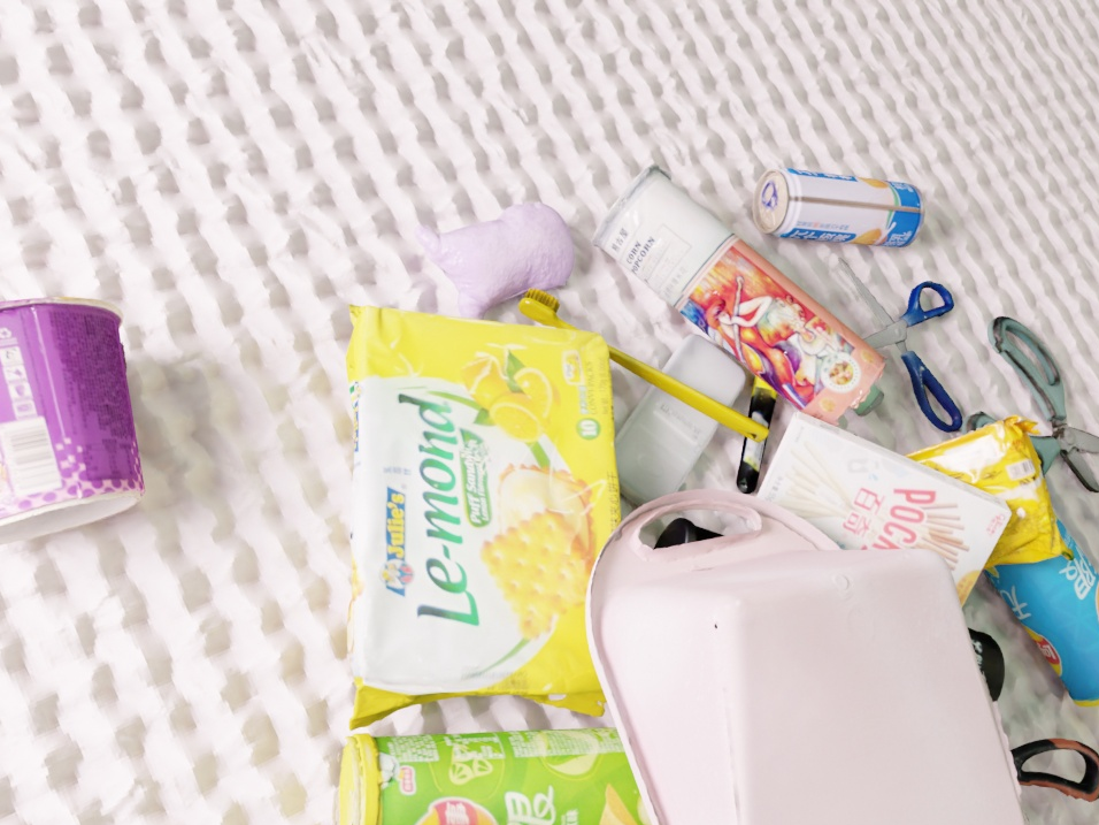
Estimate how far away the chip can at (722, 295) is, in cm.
74.1
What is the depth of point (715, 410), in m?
0.701
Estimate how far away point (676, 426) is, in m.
0.715
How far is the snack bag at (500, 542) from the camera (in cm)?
61.9
